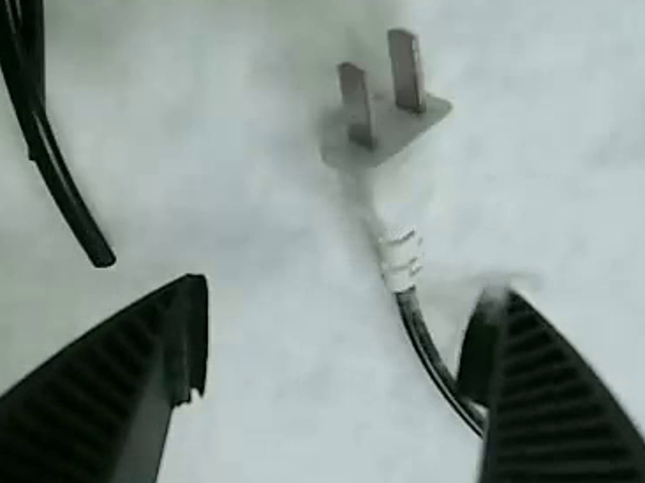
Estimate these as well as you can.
Tell me the distance from the camera to the point at <346, 6>. A rough figure will do. Reply in plain English.
Close to 0.15 metres.

Q: distance between the point at <328, 23> and the point at <296, 286>? A rough figure will do. Reply in plain English.
Somewhere around 0.06 metres.

What is the distance between the point at <78, 304> and the point at <515, 50>, measured point to point? A rough figure will do. Reply in plain English.
~0.10 metres

distance from the point at <57, 127> to the point at <32, 108>? A rough figure will do. Reply in plain English.
Approximately 0.01 metres.

Could you check if the point at <57, 127> is closer to the camera than 0.07 metres? Yes or no?
no

Need to know if the point at <78, 304> is further from the camera than the point at <328, 23>. Yes or no?
yes

